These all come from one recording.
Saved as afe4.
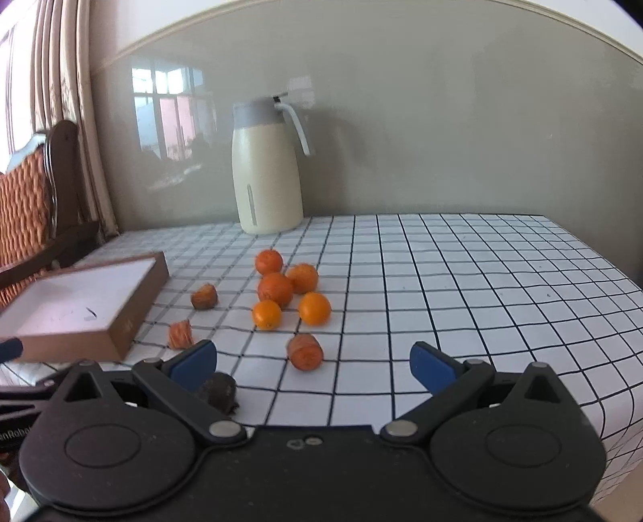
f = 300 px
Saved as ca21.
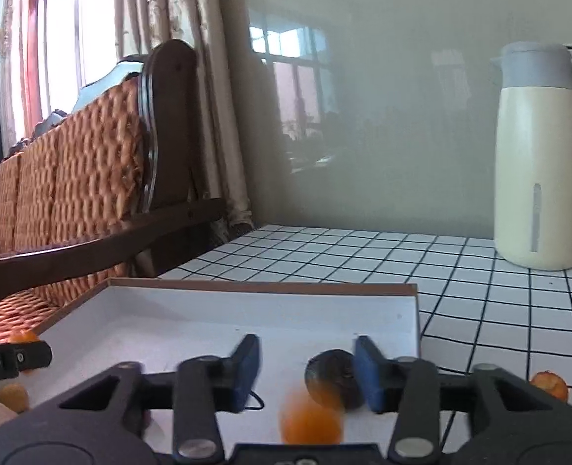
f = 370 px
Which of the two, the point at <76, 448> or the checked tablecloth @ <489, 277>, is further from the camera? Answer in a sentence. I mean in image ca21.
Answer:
I think the checked tablecloth @ <489, 277>.
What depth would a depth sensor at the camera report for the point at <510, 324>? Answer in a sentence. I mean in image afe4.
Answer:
I'd say 26.8 cm.
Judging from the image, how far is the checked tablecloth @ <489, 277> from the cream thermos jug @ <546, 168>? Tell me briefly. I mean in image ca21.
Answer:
About 14.2 cm.
